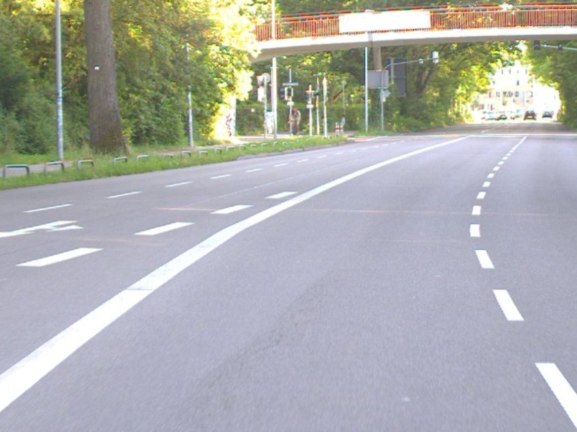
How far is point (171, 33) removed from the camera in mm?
78846

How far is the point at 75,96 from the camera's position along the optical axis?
247 feet

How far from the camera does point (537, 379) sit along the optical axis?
1353 centimetres

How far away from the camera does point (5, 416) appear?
462 inches

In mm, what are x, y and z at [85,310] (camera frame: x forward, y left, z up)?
(17859, 1542, -713)

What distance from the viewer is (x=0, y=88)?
216 ft

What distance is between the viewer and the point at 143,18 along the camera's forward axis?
7940 centimetres

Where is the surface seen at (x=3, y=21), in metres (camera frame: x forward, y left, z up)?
(61.97, 7.53, 5.12)

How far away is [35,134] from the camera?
233ft

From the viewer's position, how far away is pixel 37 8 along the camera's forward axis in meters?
73.5

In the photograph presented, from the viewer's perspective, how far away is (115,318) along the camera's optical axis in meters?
17.2
